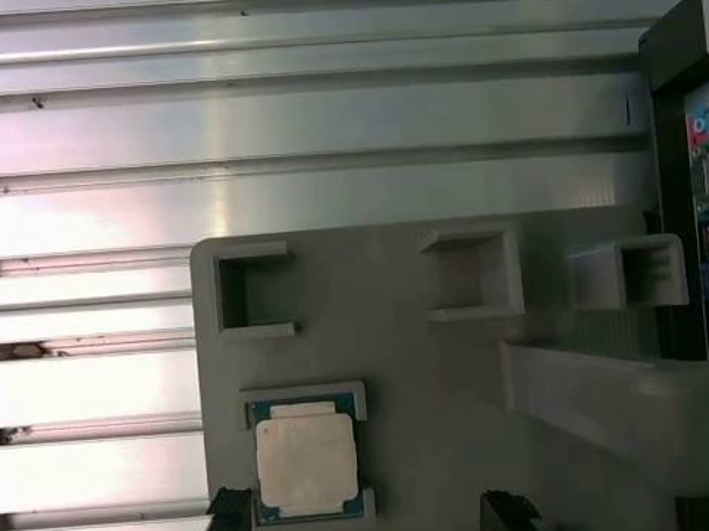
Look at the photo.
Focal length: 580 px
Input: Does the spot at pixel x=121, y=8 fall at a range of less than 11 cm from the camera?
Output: nope
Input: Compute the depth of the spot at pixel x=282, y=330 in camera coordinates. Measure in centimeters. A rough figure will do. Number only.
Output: 23
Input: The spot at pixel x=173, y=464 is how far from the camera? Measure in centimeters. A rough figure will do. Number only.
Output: 26
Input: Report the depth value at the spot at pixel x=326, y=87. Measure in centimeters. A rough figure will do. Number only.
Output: 28
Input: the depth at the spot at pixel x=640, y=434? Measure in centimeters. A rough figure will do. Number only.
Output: 15
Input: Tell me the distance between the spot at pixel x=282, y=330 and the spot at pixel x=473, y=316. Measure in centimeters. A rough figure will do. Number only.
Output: 8
